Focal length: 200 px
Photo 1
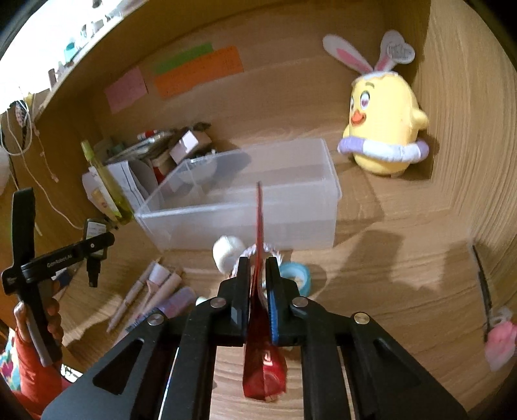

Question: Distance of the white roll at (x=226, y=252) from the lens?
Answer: Approx. 20.6 centimetres.

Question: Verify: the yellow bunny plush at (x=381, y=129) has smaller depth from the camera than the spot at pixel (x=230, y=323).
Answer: No.

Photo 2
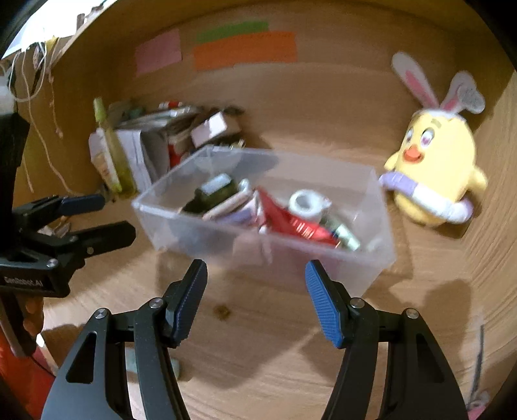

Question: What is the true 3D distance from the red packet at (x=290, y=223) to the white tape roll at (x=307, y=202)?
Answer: Approx. 4.6 centimetres.

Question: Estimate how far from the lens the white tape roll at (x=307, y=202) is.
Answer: Approx. 22.2 centimetres.

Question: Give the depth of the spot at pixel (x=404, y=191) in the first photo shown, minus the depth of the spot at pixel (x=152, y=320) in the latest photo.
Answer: 19.0 centimetres.

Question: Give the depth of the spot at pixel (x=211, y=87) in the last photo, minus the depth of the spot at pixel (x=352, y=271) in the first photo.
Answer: 15.8 centimetres.

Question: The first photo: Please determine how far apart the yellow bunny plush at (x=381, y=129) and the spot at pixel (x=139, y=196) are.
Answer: Approx. 45.2 centimetres.

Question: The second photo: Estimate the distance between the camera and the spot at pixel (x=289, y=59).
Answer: Approx. 27.0 centimetres.

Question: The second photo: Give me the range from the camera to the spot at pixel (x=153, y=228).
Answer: Approx. 21.4 centimetres.

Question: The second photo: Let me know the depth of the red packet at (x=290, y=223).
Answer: Approx. 19.1 centimetres.

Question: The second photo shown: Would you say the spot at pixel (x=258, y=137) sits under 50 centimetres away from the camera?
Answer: Yes.

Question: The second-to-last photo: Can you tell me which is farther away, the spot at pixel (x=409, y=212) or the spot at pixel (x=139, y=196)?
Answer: The spot at pixel (x=139, y=196).

